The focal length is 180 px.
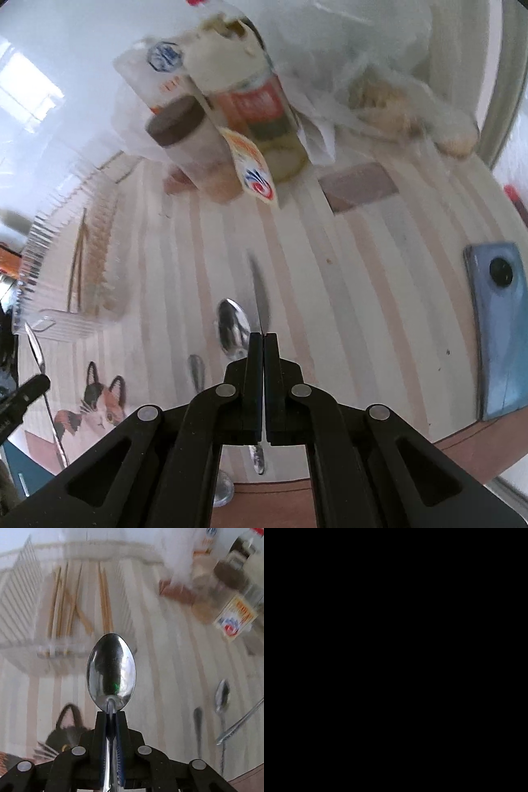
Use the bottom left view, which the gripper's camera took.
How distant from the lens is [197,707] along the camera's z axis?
0.859 feet

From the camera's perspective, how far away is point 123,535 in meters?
0.324

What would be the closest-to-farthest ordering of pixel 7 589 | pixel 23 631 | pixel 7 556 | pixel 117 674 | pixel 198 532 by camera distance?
pixel 117 674 → pixel 7 589 → pixel 23 631 → pixel 198 532 → pixel 7 556

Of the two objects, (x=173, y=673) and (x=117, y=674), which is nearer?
(x=117, y=674)

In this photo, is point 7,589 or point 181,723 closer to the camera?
point 7,589

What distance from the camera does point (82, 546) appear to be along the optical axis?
0.330m

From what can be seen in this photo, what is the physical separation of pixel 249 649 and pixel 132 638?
275mm

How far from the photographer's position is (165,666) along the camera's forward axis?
0.279 metres

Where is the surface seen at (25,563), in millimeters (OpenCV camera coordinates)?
(-163, -159, 211)

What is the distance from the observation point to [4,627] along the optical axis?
15.9 cm

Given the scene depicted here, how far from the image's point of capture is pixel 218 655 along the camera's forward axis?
0.312m

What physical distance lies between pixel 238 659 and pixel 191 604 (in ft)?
0.493

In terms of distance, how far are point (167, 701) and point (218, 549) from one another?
1.286ft

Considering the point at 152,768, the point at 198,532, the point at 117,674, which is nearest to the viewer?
the point at 152,768

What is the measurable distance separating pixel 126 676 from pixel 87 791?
0.177 m

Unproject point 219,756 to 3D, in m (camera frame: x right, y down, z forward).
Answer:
(0.153, 0.155, 0.235)

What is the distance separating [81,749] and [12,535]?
0.445 m

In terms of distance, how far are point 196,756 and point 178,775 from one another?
0.209 meters

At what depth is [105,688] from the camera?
0.434 ft

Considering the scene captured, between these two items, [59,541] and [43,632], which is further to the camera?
[59,541]

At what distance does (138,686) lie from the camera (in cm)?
25.7

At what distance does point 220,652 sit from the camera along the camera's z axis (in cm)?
31.6

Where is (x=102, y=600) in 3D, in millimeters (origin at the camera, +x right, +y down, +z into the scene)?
(-52, -110, 306)
